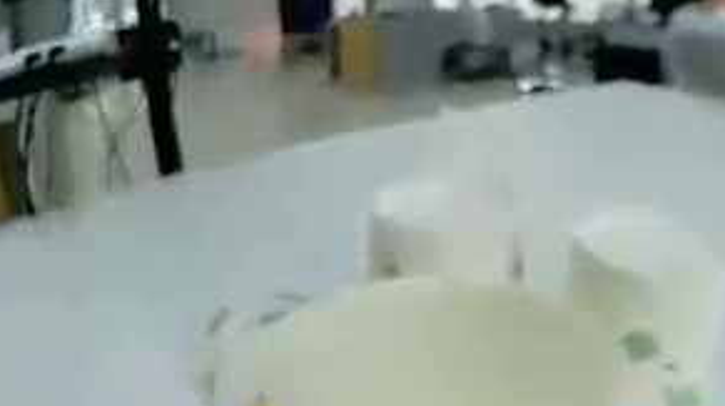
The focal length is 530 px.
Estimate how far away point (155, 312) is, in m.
0.263
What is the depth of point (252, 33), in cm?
561.8
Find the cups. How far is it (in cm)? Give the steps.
Pixel: (452, 230)
Edge pixels: (367, 226), (519, 226)
Size in pixels = 519 − 367 = 152 px
Physical size ≈ 5.3 cm
Distance = focal length × physical size / size in pixels = 530 × 5.3 / 152 = 18.5 cm
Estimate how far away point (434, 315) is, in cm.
11.1
